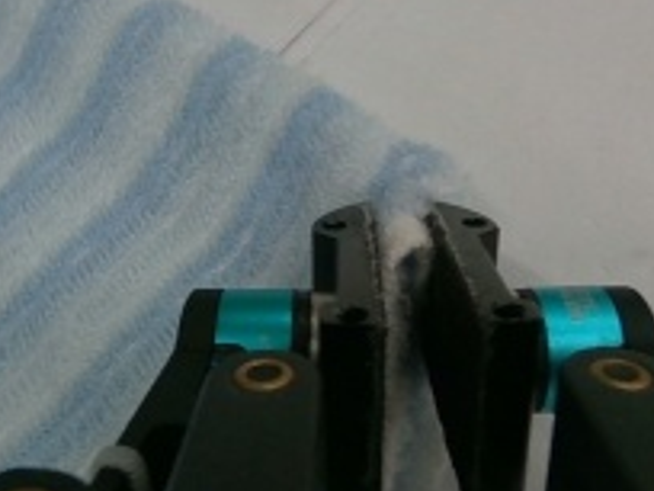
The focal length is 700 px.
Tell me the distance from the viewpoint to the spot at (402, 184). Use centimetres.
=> About 9.9 centimetres.
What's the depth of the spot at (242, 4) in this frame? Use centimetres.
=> Depth: 14.7 centimetres.
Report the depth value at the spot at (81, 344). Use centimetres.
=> Looks like 9.7 centimetres.
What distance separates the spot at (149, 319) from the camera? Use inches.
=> 3.9 inches from the camera.
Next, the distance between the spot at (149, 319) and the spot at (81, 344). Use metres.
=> I get 0.010 metres.
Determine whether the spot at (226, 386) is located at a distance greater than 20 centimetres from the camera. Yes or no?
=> no
